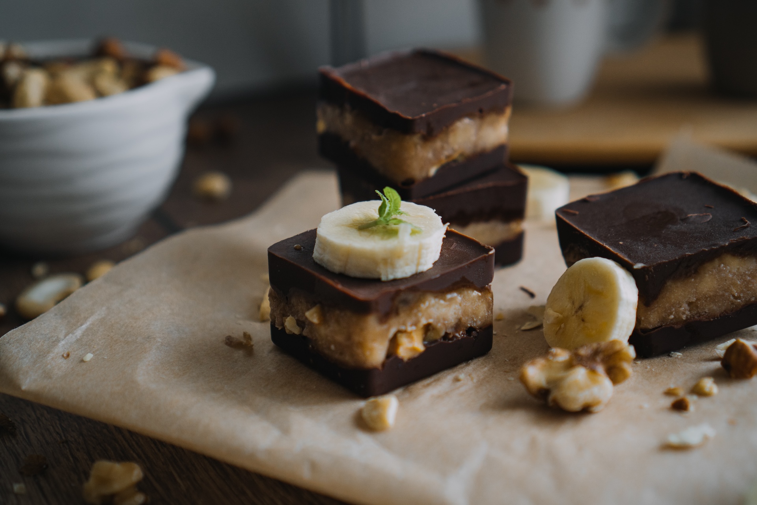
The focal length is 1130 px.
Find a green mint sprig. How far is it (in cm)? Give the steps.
Pixel: (389, 211)
Endpoints: (376, 192), (419, 232)
Size in pixels = √((419 − 376)² + (232 − 192)²) = 59 px
Real size ≈ 1.4 cm
Distance = focal length × real size ÷ size in pixels = 1130 × 1.4 ÷ 59 = 26.8 cm
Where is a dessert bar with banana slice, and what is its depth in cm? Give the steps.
Pixel: (381, 295)
Endpoints: (269, 295), (491, 295)
Size in pixels = 491 − 269 = 222 px
Real size ≈ 5.0 cm
Distance = focal length × real size ÷ size in pixels = 1130 × 5.0 ÷ 222 = 25.5 cm
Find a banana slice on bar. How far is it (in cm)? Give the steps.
Pixel: (379, 240)
Endpoints: (316, 244), (443, 237)
Size in pixels = √((443 − 316)² + (244 − 237)²) = 127 px
Real size ≈ 2.9 cm
Distance = focal length × real size ÷ size in pixels = 1130 × 2.9 ÷ 127 = 25.8 cm
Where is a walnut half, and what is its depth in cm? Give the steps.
Pixel: (579, 375)
Endpoints: (526, 387), (635, 356)
Size in pixels = √((635 − 526)² + (387 − 356)²) = 113 px
Real size ≈ 2.5 cm
Distance = focal length × real size ÷ size in pixels = 1130 × 2.5 ÷ 113 = 25.0 cm
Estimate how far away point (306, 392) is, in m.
0.258
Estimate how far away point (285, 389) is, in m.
0.259
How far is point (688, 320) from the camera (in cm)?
26.9
